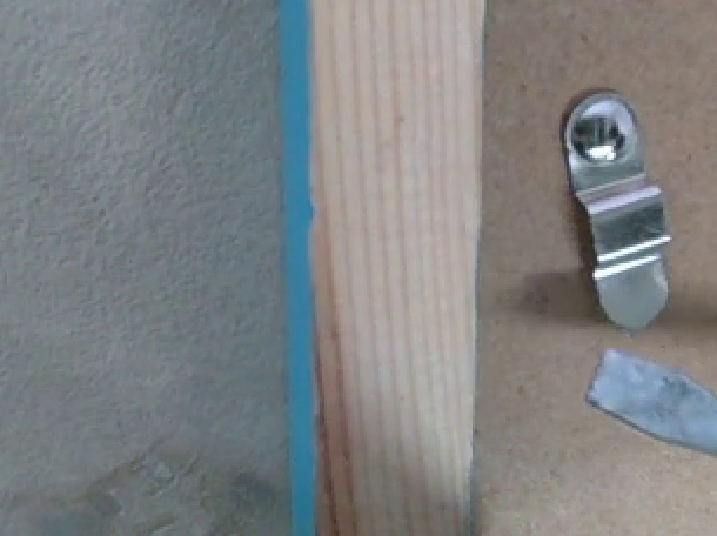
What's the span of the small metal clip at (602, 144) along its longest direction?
0.024 meters.
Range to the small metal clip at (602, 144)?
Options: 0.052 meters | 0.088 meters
0.088 meters
